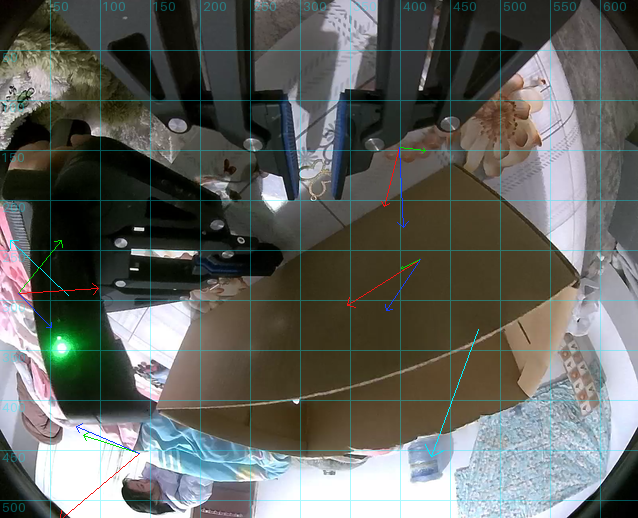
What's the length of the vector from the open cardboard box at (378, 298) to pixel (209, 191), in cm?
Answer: 9.2 cm.
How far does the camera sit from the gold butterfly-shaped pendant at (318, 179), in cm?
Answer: 14.7 cm.
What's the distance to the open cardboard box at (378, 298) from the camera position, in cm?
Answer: 9.8 cm.
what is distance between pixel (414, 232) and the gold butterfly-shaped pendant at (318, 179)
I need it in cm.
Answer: 6.7 cm.
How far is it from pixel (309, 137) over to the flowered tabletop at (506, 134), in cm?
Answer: 13.2 cm.
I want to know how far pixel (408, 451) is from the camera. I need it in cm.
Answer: 130.4 cm.
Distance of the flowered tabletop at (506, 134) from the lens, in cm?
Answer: 11.4 cm.
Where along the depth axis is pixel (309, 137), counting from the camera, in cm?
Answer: 13.1 cm.
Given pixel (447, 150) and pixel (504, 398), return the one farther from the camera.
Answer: Pixel (504, 398).
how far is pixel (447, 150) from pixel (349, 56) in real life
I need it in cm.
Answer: 8.2 cm.
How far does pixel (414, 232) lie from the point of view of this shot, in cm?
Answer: 11.3 cm.
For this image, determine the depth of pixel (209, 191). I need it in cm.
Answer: 10.8 cm.
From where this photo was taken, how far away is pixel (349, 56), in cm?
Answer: 10.1 cm.
